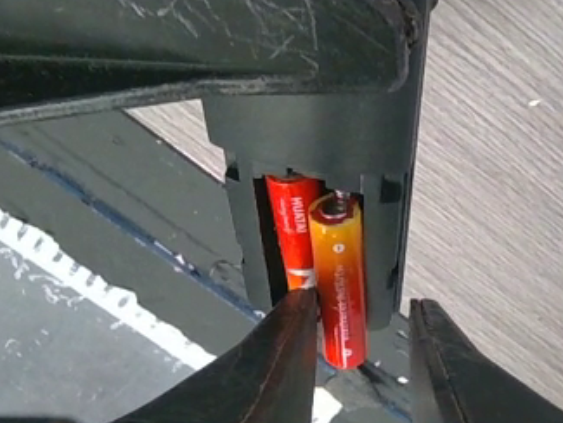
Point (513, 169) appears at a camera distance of 277 mm.
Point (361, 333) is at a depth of 150 mm.
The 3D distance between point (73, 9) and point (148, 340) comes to 330 mm.
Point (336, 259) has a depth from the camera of 135 mm.
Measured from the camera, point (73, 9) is 102 mm away.
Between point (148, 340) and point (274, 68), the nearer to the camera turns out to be point (274, 68).
